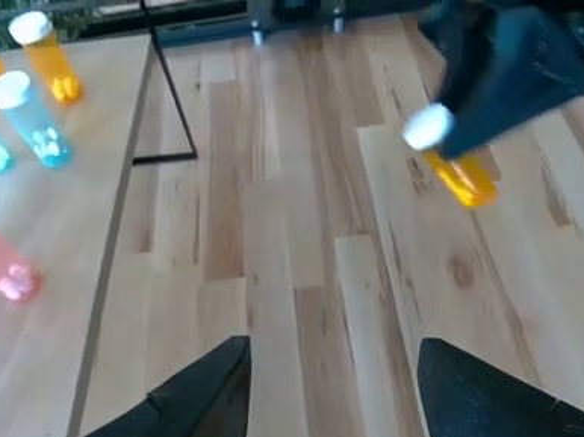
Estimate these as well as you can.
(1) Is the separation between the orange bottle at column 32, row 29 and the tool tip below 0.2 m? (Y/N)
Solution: N.
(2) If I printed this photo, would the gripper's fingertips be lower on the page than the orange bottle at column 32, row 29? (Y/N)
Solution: Y.
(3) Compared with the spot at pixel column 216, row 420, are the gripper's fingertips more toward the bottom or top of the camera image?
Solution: Top.
